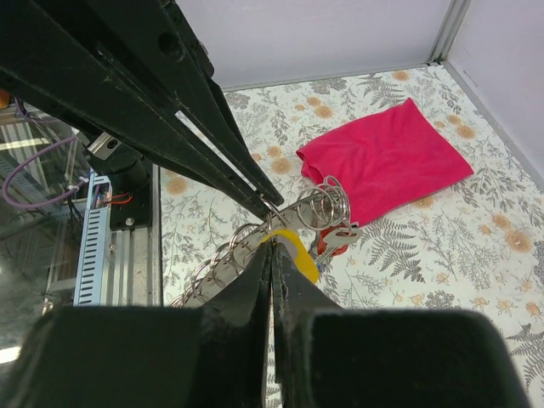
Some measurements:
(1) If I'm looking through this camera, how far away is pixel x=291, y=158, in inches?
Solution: 26.0
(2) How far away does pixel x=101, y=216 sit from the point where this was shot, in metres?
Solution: 0.587
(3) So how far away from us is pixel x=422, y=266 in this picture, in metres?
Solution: 0.535
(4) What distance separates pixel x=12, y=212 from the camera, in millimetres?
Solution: 595
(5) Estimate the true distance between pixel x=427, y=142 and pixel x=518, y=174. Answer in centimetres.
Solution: 18.3
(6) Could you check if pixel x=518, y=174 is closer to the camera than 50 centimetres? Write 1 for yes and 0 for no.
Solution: 0
